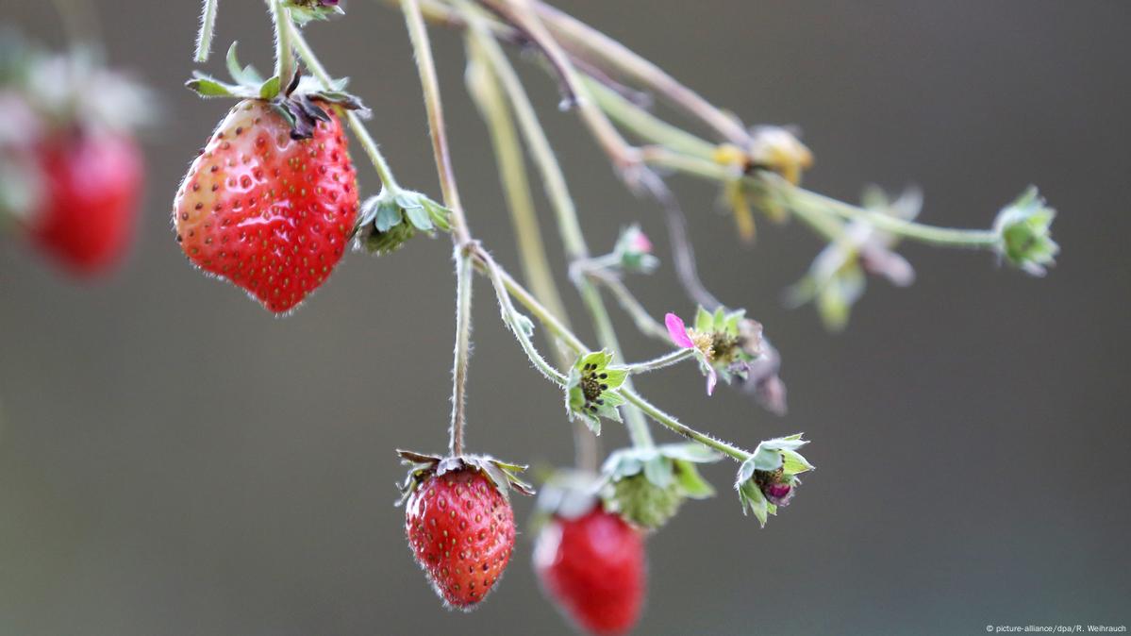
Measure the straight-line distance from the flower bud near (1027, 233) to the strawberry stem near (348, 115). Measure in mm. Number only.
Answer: 126
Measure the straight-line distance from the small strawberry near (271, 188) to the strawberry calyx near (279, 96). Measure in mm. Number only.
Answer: 13
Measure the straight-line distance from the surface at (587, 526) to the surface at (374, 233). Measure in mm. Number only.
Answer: 93
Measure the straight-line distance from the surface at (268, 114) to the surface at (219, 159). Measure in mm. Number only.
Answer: 9
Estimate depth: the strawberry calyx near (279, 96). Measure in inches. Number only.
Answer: 8.4
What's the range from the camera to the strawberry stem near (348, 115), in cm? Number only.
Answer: 20.6
